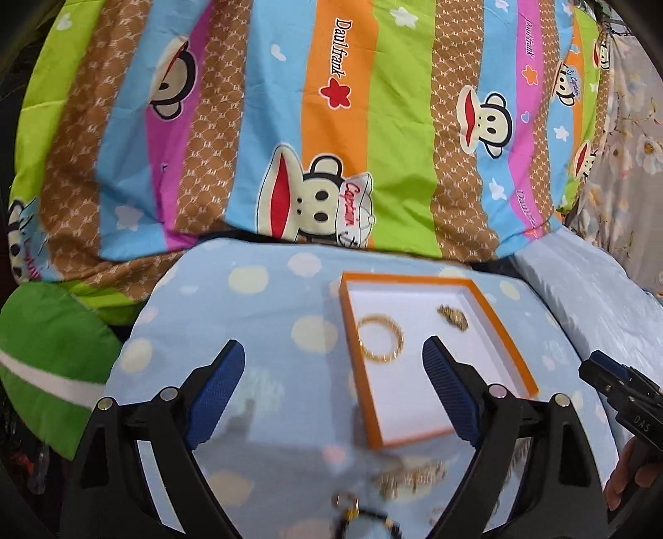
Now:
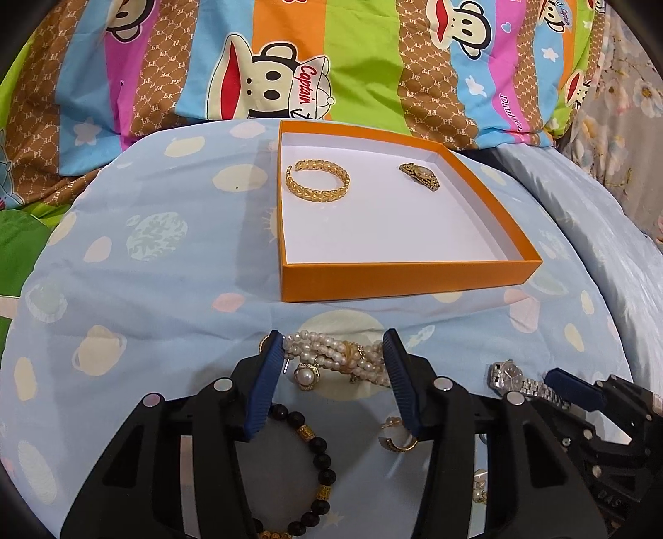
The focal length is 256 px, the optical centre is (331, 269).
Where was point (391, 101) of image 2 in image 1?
[424, 219]
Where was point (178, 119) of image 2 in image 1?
[227, 227]
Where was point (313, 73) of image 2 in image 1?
[357, 191]
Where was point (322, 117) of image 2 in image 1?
[366, 240]
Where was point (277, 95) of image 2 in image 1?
[325, 217]
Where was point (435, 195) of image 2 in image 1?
[465, 336]
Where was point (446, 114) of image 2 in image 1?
[473, 229]
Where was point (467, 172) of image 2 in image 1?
[489, 309]
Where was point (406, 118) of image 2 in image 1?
[436, 234]
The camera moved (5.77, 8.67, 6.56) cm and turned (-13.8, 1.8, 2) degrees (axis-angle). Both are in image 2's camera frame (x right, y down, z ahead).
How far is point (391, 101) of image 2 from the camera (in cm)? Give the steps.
Same point in image 1: (424, 219)
Lens distortion: too large to triangulate
Estimated depth ≈ 38.9 cm
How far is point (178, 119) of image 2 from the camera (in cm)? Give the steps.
Same point in image 1: (227, 227)
Lens distortion: too large to triangulate
Estimated depth ≈ 31.3 cm
